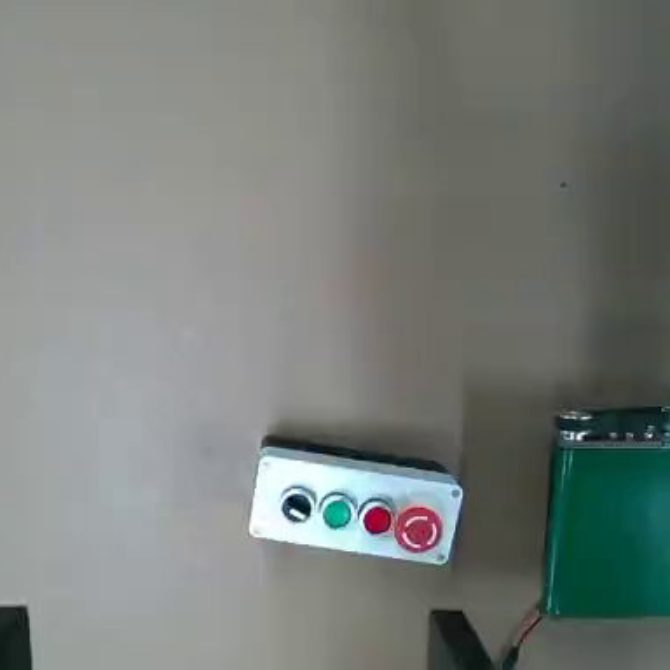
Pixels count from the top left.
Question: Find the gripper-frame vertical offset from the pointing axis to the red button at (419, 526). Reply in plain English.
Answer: In the gripper frame, the vertical correction needed to align with the red button at (419, 526) is 9.8 cm down.

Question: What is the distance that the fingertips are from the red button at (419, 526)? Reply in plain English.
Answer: From the end effector fingertips to the red button at (419, 526) it is 41.0 cm.

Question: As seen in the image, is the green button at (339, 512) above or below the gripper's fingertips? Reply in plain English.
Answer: The green button at (339, 512) appears above the gripper's fingertips in the image.

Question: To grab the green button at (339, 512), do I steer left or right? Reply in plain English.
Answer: Compared with the jaws, the green button at (339, 512) is off to the right.

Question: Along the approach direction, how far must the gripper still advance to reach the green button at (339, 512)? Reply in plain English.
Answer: The along-axis distance from the fingertips to the green button at (339, 512) works out to 38.8 cm.

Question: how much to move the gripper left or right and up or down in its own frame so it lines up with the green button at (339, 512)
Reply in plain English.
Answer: The in-plane displacement from the gripper axis to the green button at (339, 512) amounts to 5.8 cm to the right and 9.0 cm down.

